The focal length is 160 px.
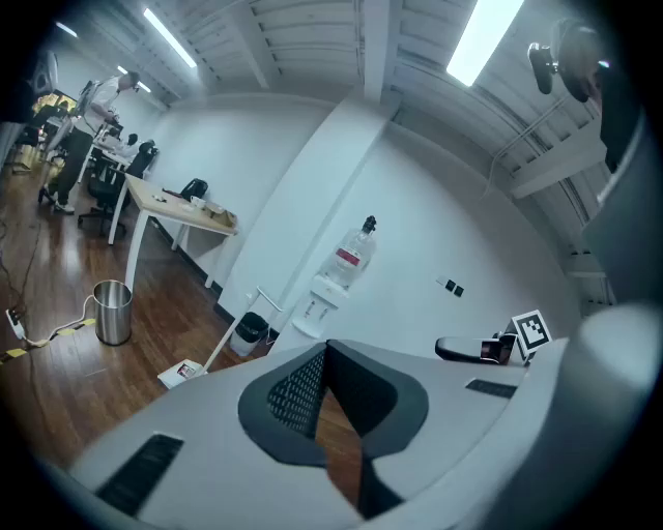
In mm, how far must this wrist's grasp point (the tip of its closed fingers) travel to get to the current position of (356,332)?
1461

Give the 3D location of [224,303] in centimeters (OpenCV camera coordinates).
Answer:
(-98.8, 41.5, 130.3)

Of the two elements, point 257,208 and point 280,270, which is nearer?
point 280,270

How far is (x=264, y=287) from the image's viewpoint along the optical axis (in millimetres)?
1260

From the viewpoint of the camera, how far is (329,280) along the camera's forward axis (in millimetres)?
1223

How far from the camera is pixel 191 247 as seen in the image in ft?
5.45

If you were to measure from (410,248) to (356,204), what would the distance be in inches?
26.12

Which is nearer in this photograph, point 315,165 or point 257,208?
point 315,165

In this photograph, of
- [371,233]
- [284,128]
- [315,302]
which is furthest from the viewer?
[284,128]

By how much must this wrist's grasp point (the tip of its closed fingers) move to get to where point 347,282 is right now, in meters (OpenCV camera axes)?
(0.150, 0.120, 1.124)

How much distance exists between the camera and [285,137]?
5.010 feet

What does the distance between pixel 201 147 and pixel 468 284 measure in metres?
4.05

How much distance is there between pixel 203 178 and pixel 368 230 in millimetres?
2294

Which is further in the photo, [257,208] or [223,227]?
[257,208]

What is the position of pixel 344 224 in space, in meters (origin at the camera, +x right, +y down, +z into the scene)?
(0.155, -0.343, 1.435)

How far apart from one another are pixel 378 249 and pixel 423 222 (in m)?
0.54

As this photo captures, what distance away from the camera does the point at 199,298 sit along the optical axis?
1295 millimetres

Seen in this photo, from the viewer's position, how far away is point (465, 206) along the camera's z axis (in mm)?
1301

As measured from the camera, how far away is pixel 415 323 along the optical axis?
1.34 metres

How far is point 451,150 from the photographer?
4.089ft

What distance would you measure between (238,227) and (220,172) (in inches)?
35.47

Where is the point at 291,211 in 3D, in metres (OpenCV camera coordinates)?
(-0.302, -0.408, 1.252)

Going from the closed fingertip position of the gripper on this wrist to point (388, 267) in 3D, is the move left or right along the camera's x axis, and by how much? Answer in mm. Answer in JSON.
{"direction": "right", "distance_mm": 556}

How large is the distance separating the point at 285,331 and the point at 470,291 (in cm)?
186.0

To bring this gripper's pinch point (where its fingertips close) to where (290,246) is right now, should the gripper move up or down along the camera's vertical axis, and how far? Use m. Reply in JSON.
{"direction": "up", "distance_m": 0.164}

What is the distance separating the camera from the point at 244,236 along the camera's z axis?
155.7cm

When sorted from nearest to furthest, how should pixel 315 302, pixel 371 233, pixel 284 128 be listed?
pixel 315 302 → pixel 371 233 → pixel 284 128
